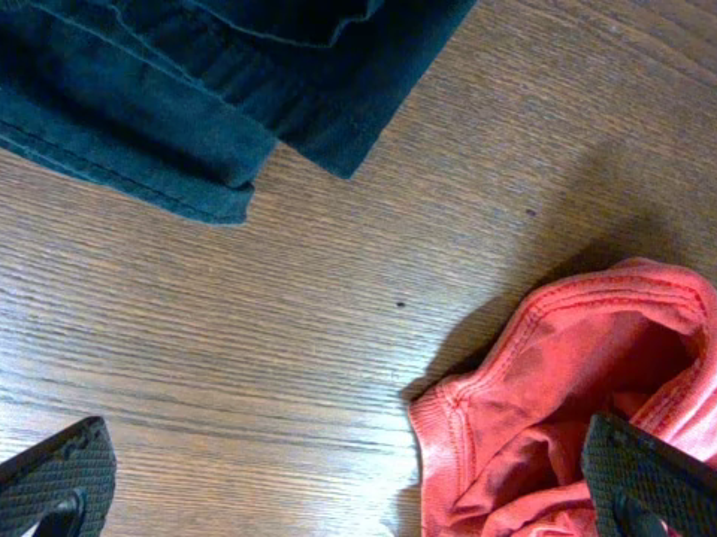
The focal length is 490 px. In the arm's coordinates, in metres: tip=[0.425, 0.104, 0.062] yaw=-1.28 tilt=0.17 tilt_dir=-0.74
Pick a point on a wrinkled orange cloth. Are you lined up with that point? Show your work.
Wrinkled orange cloth: at (625, 343)
Spot straight below the gripper: (320, 294)
Offset right in the picture ≈ 0.109 m
Offset up in the picture ≈ -0.021 m
Picture right, in the arm's axes = (cos(yaw), sin(yaw)) = (cos(-1.28), sin(-1.28)) = (0.287, -0.958)
Picture up, in the arm's axes = (-sin(yaw), cos(yaw)) = (0.958, 0.287)
Move = offset right × picture right + offset up × picture up = 0.109 × (0.287, -0.958) + (-0.021) × (0.958, 0.287) = (0.011, -0.110) m
Goal = tip + move = (0.425, 0.104) + (0.011, -0.110) = (0.436, -0.006) m
Distance to move = √(0.011² + (-0.110)²) = 0.111 m
Lined up (within 0.02 m)? 0.111 ≥ 0.02, so no
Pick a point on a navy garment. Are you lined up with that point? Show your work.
Navy garment: at (144, 94)
Spot straight below the gripper: (320, 294)
Offset right in the picture ≈ -0.038 m
Offset up in the picture ≈ 0.064 m
Picture right, in the arm's axes = (cos(yaw), sin(yaw)) = (cos(-1.28), sin(-1.28)) = (0.287, -0.958)
Picture up, in the arm's axes = (-sin(yaw), cos(yaw)) = (0.958, 0.287)
Move = offset right × picture right + offset up × picture up = -0.038 × (0.287, -0.958) + 0.064 × (0.958, 0.287) = (0.050, 0.055) m
Goal = tip + move = (0.425, 0.104) + (0.050, 0.055) = (0.475, 0.159) m
Distance to move = √(0.050² + 0.055²) = 0.074 m
Lined up (within 0.02 m)? 0.074 ≥ 0.02, so no
